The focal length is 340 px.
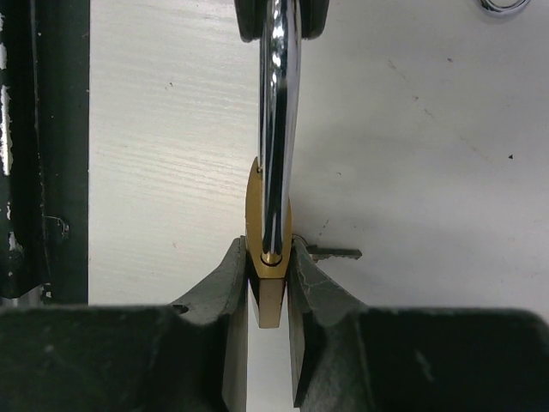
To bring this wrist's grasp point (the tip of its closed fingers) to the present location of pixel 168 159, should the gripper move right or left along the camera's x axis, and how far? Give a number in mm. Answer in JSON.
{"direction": "left", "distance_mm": 53}

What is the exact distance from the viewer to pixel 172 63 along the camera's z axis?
163 mm

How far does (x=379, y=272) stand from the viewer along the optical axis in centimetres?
17.1

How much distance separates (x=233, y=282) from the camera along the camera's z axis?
94 mm

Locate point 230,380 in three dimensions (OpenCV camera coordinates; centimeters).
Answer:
(-0.9, 3.5, 6.6)

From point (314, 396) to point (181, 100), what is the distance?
0.145 metres

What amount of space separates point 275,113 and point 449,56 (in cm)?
11.6

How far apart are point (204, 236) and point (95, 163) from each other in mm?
71

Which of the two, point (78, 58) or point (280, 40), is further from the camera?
point (78, 58)

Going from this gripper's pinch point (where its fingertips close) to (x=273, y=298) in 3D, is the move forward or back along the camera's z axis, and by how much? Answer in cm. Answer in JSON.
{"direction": "back", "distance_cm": 3.3}

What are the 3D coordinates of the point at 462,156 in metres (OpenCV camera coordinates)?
(0.088, -0.023, 0.155)

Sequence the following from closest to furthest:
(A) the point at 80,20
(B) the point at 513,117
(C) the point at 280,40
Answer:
(C) the point at 280,40, (B) the point at 513,117, (A) the point at 80,20

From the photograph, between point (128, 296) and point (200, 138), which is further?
point (128, 296)

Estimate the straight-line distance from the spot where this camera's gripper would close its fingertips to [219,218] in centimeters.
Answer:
4.0

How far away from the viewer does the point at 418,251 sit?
0.547 ft

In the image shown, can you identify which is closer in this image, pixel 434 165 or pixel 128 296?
pixel 434 165

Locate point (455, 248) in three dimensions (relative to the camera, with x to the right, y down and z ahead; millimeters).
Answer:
(89, 20, 164)

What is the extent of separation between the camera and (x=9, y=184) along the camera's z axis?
187mm

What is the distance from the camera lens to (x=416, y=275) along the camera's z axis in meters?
0.169

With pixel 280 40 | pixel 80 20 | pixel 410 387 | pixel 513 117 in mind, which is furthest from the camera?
pixel 80 20

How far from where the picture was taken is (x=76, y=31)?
176mm

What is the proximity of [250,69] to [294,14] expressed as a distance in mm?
98

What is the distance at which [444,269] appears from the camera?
0.547ft

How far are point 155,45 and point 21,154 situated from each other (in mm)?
102

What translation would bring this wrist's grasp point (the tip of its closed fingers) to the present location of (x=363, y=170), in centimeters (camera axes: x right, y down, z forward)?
(4.5, -3.5, 1.2)

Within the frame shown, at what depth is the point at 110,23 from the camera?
162 millimetres

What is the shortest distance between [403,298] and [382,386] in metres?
0.156
